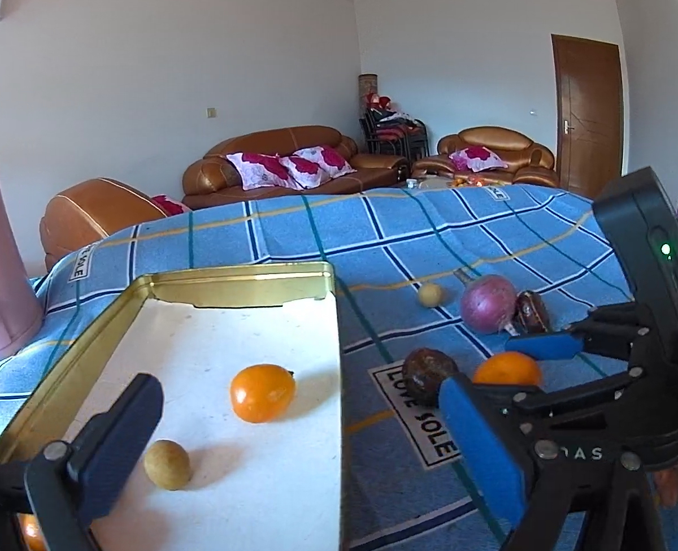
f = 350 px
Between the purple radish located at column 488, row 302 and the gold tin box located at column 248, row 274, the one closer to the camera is the purple radish.
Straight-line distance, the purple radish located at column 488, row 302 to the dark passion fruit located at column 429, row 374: 8.7 centimetres.
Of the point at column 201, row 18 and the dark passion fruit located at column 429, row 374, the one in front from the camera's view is the dark passion fruit located at column 429, row 374.
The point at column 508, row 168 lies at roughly 307.8 centimetres from the camera.
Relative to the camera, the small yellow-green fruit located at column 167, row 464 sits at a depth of 14.3 centimetres.
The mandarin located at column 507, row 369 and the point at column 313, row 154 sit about 296.0 centimetres from each other.
